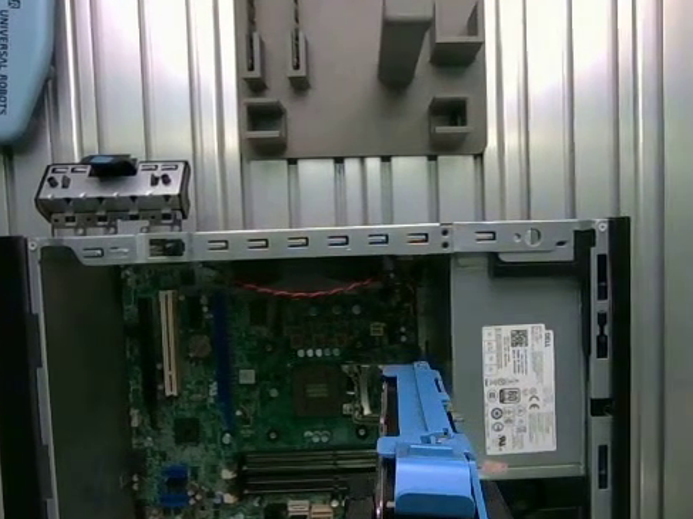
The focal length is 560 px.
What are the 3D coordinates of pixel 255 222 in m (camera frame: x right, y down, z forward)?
(-0.077, -0.031, 0.488)

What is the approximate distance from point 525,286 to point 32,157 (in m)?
0.421

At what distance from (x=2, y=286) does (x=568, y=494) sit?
349mm

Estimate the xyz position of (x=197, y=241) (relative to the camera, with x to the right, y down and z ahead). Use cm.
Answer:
(-8.1, -1.0, 31.6)

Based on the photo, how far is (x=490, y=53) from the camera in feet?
1.576

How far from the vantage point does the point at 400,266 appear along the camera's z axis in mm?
464

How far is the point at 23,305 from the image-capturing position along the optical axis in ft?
1.061

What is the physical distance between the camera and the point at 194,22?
0.491 meters

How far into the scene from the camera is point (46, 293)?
0.333 metres

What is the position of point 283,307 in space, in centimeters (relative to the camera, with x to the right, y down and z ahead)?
(-5.1, 4.1, 47.2)

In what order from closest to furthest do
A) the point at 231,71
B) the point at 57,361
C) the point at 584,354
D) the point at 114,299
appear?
1. the point at 584,354
2. the point at 57,361
3. the point at 114,299
4. the point at 231,71

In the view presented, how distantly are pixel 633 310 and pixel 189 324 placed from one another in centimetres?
38.2

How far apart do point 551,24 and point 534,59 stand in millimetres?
33

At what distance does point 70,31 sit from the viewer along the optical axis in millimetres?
494

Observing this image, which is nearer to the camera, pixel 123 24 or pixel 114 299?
pixel 114 299

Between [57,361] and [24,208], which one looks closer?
[57,361]

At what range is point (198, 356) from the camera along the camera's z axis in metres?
0.469

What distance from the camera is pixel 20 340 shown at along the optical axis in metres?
0.323

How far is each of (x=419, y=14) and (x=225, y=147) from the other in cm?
21.7

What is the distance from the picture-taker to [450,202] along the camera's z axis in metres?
0.482

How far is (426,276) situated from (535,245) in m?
0.159

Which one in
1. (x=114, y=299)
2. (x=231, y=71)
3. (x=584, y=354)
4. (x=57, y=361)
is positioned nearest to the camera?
(x=584, y=354)

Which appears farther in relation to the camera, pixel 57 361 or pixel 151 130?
pixel 151 130
